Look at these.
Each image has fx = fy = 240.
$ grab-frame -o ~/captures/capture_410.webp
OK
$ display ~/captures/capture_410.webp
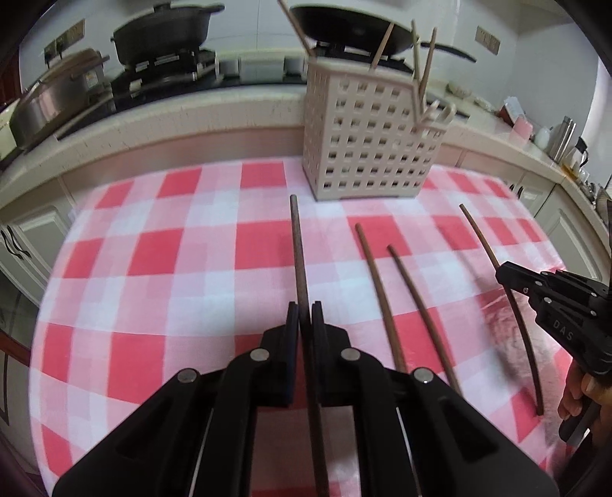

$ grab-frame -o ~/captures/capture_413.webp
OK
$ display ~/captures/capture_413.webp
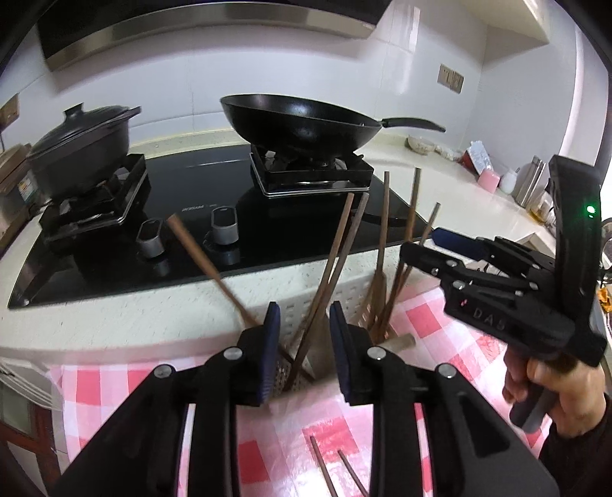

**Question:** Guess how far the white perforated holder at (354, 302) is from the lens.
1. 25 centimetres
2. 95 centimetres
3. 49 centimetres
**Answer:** 1.

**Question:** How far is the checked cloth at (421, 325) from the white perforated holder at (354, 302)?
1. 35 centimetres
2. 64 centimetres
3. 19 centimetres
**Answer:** 3.

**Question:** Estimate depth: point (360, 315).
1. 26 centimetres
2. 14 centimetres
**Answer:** 1.

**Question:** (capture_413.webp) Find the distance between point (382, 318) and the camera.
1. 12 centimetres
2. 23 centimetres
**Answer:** 2.

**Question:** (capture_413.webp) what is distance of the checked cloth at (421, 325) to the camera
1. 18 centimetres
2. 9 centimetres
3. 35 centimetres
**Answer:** 3.

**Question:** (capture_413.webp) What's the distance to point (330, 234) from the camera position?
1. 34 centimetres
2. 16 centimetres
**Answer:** 1.

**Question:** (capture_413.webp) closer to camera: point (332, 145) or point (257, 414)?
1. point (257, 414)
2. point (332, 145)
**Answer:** 1.

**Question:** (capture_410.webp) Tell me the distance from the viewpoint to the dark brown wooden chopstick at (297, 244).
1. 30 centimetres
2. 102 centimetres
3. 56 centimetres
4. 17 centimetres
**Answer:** 4.

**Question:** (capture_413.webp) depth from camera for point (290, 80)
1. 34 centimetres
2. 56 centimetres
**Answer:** 2.

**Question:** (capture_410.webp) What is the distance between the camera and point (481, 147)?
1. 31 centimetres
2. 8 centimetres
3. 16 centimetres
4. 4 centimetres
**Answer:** 1.

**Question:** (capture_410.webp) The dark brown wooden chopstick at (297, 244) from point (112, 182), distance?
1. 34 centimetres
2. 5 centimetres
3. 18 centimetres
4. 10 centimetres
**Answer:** 1.

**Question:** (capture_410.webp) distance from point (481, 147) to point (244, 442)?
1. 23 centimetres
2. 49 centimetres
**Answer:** 2.

